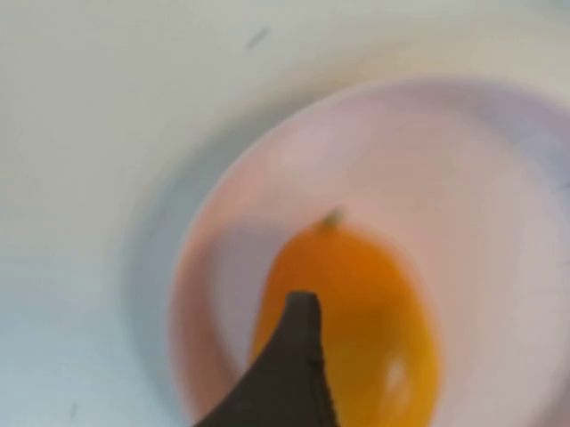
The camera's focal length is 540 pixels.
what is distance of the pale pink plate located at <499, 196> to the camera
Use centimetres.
20.3
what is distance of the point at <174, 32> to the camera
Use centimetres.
19.9
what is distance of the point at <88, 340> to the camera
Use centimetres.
24.0
